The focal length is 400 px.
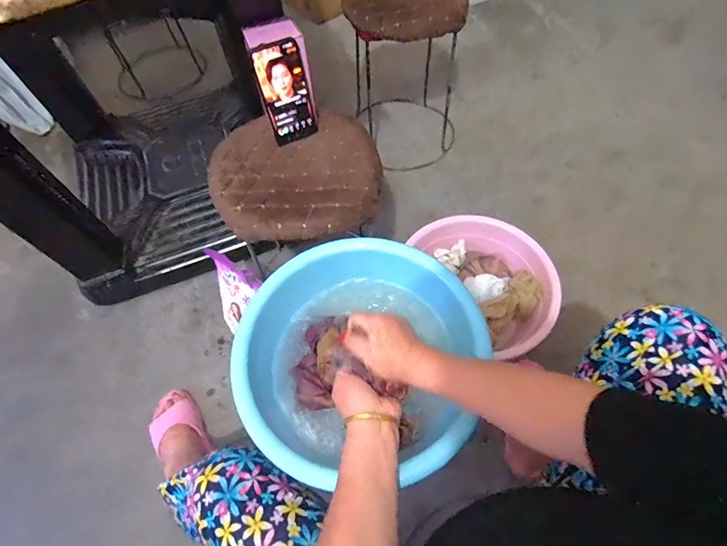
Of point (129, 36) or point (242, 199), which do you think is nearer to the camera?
point (242, 199)

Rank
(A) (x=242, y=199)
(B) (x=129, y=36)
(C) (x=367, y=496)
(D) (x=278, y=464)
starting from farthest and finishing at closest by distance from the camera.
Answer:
1. (B) (x=129, y=36)
2. (A) (x=242, y=199)
3. (D) (x=278, y=464)
4. (C) (x=367, y=496)

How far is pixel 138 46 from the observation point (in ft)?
5.11

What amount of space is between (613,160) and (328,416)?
1343 mm

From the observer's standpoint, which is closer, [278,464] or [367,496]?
[367,496]

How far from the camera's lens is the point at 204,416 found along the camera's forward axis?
0.90m

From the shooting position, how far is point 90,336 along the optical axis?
1045 millimetres

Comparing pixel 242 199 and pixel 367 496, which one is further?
pixel 242 199

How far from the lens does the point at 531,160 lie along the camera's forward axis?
1326 mm

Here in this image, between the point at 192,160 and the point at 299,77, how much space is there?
68.0 centimetres

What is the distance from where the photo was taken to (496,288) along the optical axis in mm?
948

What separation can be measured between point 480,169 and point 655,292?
2.084 feet

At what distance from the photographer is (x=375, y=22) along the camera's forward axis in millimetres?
903

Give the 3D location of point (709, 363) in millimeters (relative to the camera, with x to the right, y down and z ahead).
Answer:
(408, 106, 469)

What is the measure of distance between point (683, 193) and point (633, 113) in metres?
0.34

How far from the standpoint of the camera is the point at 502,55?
64.32 inches

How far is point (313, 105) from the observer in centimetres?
70.1

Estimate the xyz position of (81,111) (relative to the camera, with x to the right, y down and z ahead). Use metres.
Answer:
(-0.889, -0.508, 1.254)

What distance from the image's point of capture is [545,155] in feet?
4.37

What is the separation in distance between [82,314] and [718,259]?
1881 mm

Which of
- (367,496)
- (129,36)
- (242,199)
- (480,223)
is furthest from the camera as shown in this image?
(129,36)

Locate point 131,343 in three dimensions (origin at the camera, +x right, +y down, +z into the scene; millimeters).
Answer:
(-604, 184, 1036)

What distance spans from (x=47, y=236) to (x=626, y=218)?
1589 millimetres
